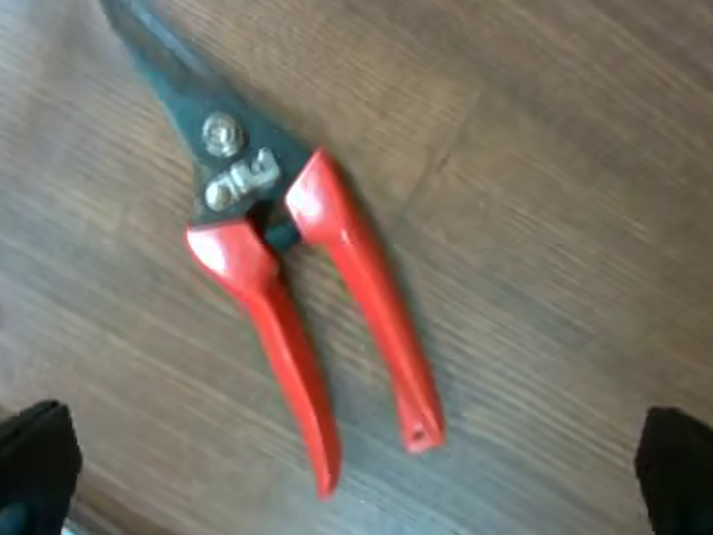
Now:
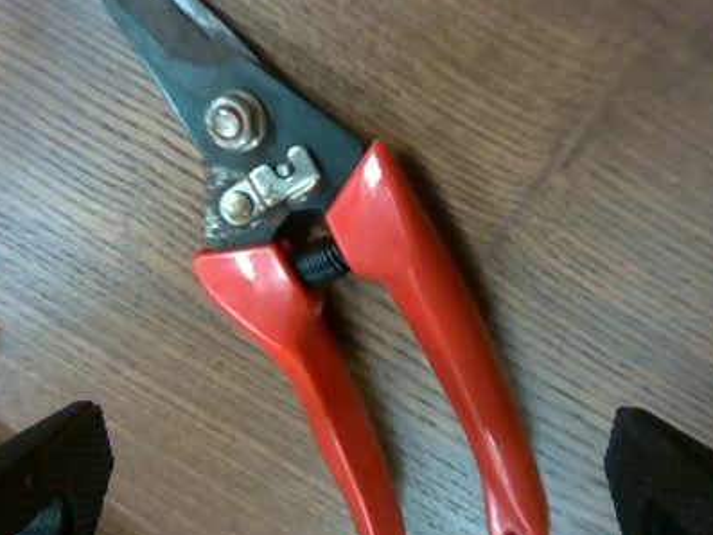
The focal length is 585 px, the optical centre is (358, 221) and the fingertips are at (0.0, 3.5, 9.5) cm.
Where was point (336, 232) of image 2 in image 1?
[293, 210]
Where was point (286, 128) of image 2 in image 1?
[257, 140]
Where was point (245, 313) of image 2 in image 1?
[223, 270]
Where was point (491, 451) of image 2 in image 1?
[401, 363]
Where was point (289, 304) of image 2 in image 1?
[258, 262]
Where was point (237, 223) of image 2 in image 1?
[218, 209]
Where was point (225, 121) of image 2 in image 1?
[218, 132]
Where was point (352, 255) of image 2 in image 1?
[304, 225]
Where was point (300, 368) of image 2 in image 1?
[266, 309]
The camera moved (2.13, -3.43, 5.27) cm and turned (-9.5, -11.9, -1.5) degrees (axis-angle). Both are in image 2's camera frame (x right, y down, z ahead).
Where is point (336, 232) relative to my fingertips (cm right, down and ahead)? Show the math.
Same point in image 1: (293, 210)
Lens distortion: small
Without the rotation = (293, 210) rotated by (9.5, 11.9, 1.5) degrees = (417, 111)
Disparity in y = 111 − 232 = -121 px
Pixels from centre = 111 − 221 = -110 px
Depth = (focal length × move down − pixels from centre × move ahead) / disparity = (585 × (-3.43) − (-110) × 5.27) / (-121) = (-2006.55 − (-579.7)) / (-121) = -1426.85 / (-121) = 11.8 cm
Right of the camera = (x − centre x) × depth / focal length = (336 − 358) × 11.8 / 585 = -0.4 cm
Down from the camera = (y − centre y) × depth / focal length = (232 − 221) × 11.8 / 585 = 0.2 cm
Offset = (right, down, depth) − fingertips = (-0.4, 0.2, 11.8) − (0.0, 3.5, 9.5) = (-0.4, -3.3, 2.3) cm
Would the fingertips close on that exact spot? no
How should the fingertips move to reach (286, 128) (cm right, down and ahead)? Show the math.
Same point in image 1: (257, 140)
Lens distortion: small
Without the rotation = (257, 140) rotated by (9.5, 11.9, 1.5) degrees = (382, 38)
Disparity in x = 382 − 286 = 96 px
Pixels from centre = 382 − 358 = 24 px
Depth = (focal length × move right − pixels from centre × move ahead) / disparity = (585 × 2.13 − 24 × 5.27) / 96 = (1246.05 − 126.48) / 96 = 1119.57 / 96 = 11.7 cm
Right of the camera = (x − centre x) × depth / focal length = (286 − 358) × 11.7 / 585 = -1.4 cm
Down from the camera = (y − centre y) × depth / focal length = (128 − 221) × 11.7 / 585 = -1.9 cm
Offset = (right, down, depth) − fingertips = (-1.4, -1.9, 11.7) − (0.0, 3.5, 9.5) = (-1.4, -5.4, 2.2) cm
Would the fingertips close on that exact spot? no
